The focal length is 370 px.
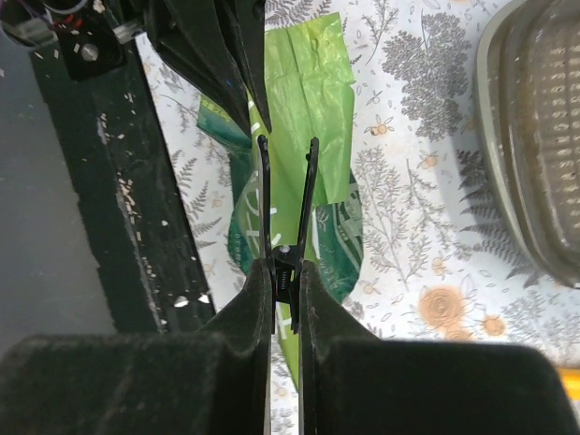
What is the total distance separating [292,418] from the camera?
400mm

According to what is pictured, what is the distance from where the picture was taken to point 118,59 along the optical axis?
419mm

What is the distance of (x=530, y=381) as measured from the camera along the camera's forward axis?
0.032m

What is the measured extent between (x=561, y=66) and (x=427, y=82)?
11.9 centimetres

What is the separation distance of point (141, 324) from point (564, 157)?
0.446 meters

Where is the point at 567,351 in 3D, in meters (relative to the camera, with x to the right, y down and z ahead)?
(0.282, 0.136, 0.366)

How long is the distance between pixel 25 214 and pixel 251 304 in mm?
461

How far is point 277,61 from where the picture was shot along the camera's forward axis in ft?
0.747

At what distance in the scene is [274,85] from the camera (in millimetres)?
231

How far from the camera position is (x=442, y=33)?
0.379 meters

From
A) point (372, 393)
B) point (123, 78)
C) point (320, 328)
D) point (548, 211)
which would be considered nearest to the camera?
point (372, 393)

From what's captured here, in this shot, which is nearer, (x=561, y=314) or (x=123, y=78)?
(x=561, y=314)

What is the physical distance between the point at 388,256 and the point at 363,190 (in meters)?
0.075

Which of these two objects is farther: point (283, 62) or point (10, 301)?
point (10, 301)

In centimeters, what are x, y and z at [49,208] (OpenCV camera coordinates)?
(-28.7, -1.1, 43.5)

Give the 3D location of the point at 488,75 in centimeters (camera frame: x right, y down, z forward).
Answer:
(17.1, -12.2, 31.4)

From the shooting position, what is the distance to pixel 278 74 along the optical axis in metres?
0.230

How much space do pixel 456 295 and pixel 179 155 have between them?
0.336 m

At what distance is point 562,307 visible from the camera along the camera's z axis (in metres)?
0.367

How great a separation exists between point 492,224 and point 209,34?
333 millimetres

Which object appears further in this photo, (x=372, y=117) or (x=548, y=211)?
(x=372, y=117)

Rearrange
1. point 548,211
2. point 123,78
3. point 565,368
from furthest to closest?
point 123,78, point 565,368, point 548,211

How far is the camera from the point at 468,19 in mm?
376
